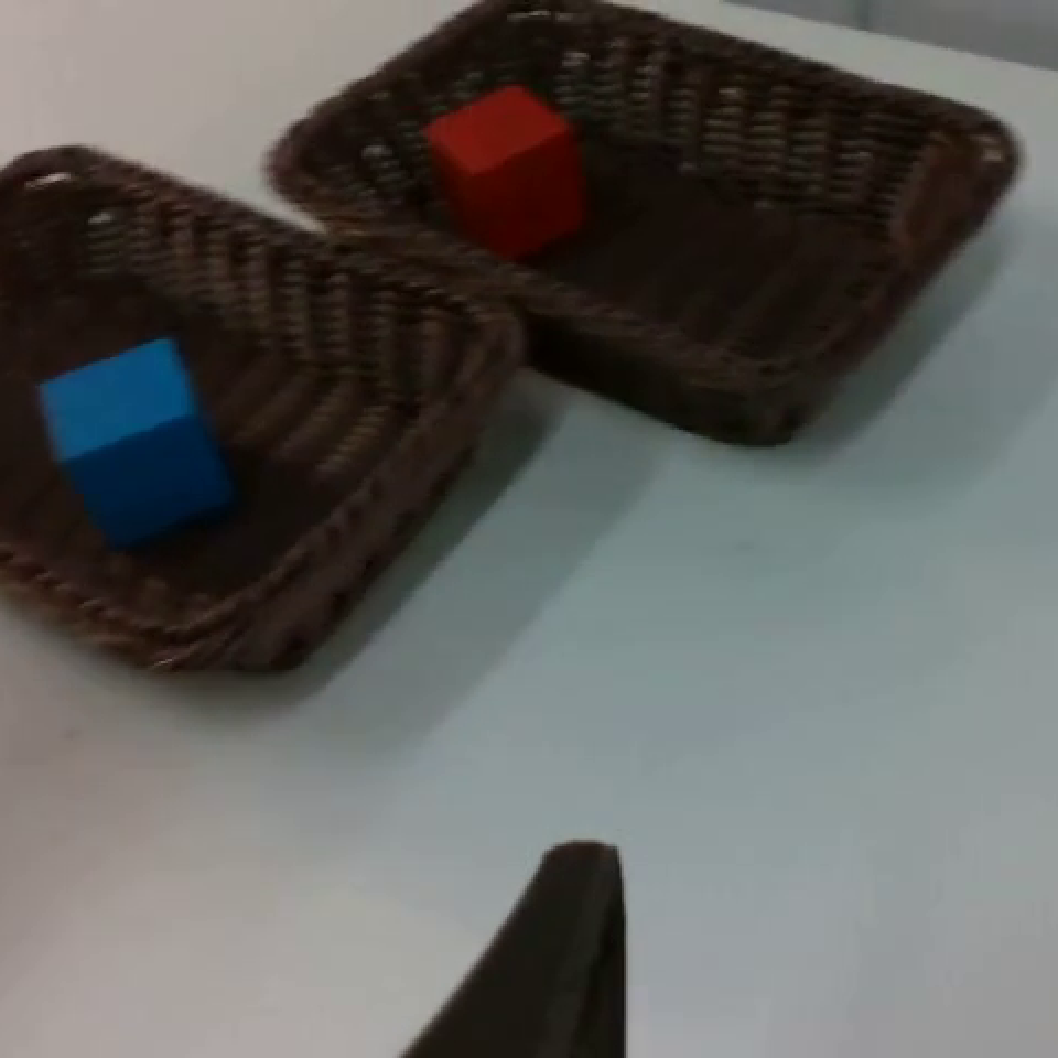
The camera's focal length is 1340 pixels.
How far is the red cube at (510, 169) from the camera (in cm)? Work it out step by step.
True size ≈ 6.9 cm
Edges: (476, 100), (548, 244)
Size in the image = √((548 - 476)² + (244 - 100)²) = 161 px
Distance from the camera = focal length × true size / size in the image = 1340 × 6.9 / 161 = 57.4 cm
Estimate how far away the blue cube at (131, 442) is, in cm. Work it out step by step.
True size ≈ 6.7 cm
Edges: (100, 362), (167, 530)
Size in the image = √((167 - 100)² + (530 - 362)²) = 181 px
Distance from the camera = focal length × true size / size in the image = 1340 × 6.7 / 181 = 49.6 cm
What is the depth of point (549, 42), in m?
0.66
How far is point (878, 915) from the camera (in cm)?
41.3
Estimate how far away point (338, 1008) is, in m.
0.41
